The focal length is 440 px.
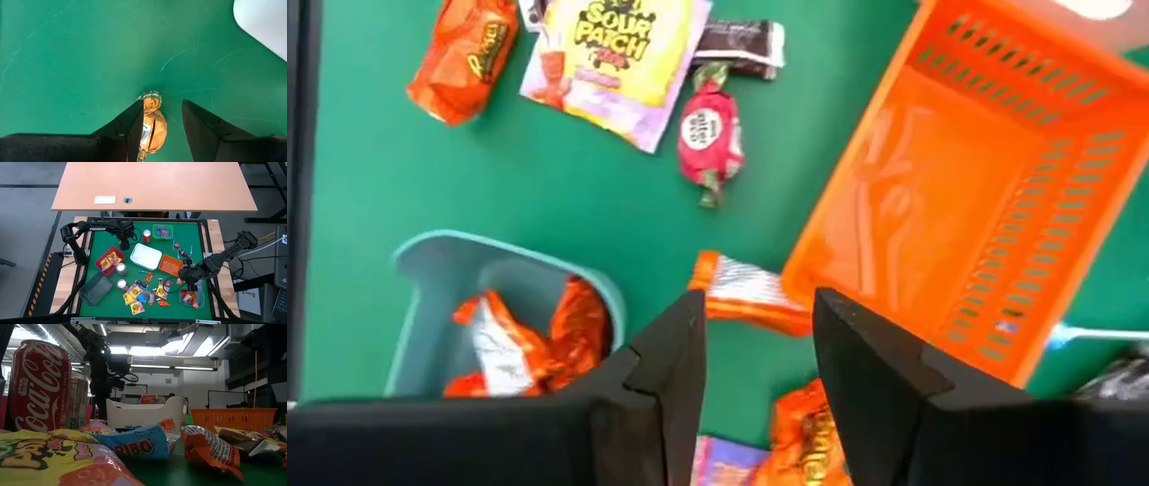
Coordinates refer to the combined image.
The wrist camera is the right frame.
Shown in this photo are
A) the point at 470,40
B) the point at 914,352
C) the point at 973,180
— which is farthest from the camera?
the point at 973,180

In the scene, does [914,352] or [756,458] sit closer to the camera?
[914,352]

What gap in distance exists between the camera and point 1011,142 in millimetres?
237

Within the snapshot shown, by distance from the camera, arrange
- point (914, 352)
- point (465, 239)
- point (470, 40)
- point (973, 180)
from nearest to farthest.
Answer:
point (914, 352) → point (465, 239) → point (470, 40) → point (973, 180)

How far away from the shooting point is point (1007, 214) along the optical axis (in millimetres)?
234

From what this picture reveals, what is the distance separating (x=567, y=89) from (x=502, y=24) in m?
0.05

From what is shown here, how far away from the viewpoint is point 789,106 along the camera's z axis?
23.9cm

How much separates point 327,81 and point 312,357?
0.499 ft

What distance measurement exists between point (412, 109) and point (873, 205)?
257 mm

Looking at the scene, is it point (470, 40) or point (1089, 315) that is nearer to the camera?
point (470, 40)

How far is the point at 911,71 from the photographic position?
23.4cm

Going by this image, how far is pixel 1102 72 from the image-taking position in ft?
0.61

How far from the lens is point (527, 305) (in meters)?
0.24

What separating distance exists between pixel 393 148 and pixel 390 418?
0.26m

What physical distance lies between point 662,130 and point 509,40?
94 mm

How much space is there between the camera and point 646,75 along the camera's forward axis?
0.22 m

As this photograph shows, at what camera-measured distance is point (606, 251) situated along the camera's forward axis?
24.1 cm

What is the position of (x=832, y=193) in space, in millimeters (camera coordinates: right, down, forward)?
(49, -20, 183)

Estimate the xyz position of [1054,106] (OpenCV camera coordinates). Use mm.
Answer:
(167, -66, 214)

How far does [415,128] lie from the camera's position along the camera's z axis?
23.9 centimetres

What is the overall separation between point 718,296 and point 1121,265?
22.4 cm

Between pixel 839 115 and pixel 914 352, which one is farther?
pixel 839 115

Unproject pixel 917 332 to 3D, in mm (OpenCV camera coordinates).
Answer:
(111, 49, 240)
